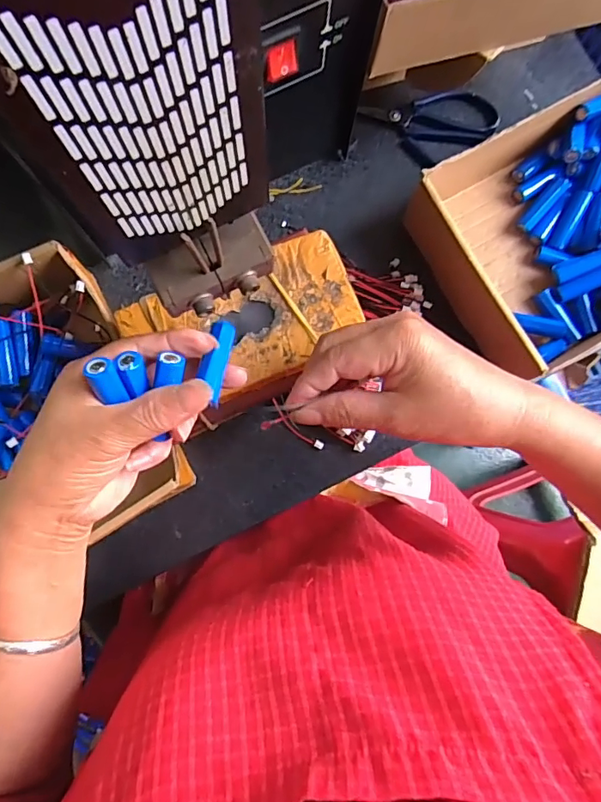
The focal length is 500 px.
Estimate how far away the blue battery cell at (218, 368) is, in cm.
26.6
